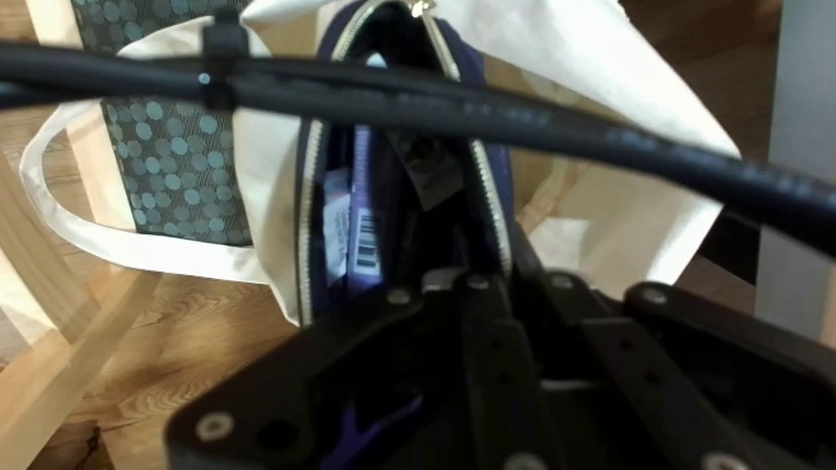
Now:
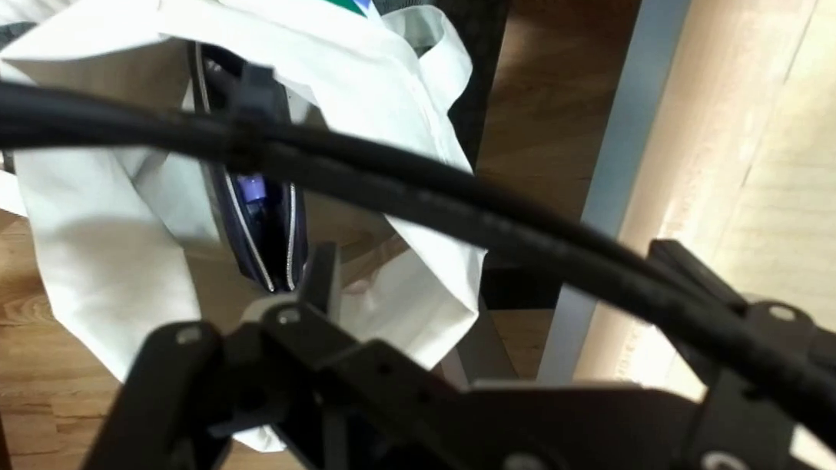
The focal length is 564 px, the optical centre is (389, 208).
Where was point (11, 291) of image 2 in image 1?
[123, 389]
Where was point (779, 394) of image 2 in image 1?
on the gripper
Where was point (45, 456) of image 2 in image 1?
out of view
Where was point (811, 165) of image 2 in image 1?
out of view
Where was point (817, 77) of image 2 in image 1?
out of view
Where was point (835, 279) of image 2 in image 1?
out of view
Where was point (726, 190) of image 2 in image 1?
out of view
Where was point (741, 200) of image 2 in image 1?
out of view
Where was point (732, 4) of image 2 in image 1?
out of view
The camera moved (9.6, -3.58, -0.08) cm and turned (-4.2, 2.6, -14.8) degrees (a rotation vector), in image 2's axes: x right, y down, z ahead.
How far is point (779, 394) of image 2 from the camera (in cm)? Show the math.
Match in image 1: it moves with the camera, so can't triangulate
Estimated depth ≈ 8.6 cm
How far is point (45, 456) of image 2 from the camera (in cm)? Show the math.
Match in image 1: out of view, so can't triangulate
Estimated depth ≈ 123.9 cm
